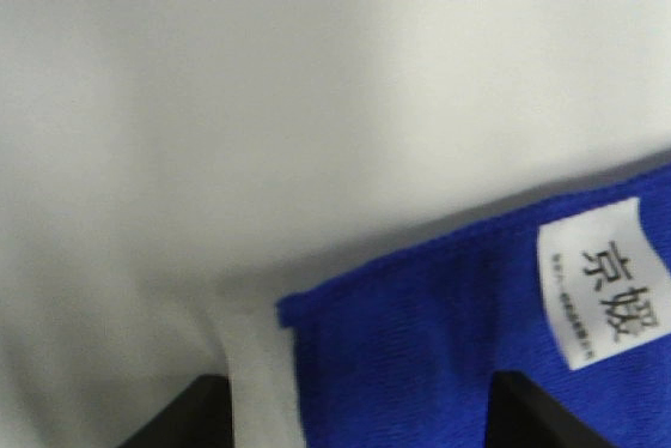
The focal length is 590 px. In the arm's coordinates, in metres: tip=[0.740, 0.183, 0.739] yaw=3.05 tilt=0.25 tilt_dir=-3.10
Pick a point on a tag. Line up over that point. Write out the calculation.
Tag: at (610, 294)
Where the gripper would land: (344, 391)
Error right in the image ≈ 0.058 m
Error up in the image ≈ 0.021 m
Image right, in the arm's axes = (cos(yaw), sin(yaw)) = (cos(3.05), sin(3.05)) = (-0.996, 0.091)
Image up, in the arm's axes = (-sin(yaw), cos(yaw)) = (-0.091, -0.996)
Move = error right × image right + error up × image up = 0.058 × (-0.996, 0.091) + 0.021 × (-0.091, -0.996) = (-0.060, -0.016) m
New position = tip + move = (0.740, 0.183) + (-0.060, -0.016) = (0.680, 0.167) m
Length of the move = √((-0.060)² + (-0.016)²) = 0.062 m
Already lined up (within 0.02 m)? 0.062 ≥ 0.02, so no
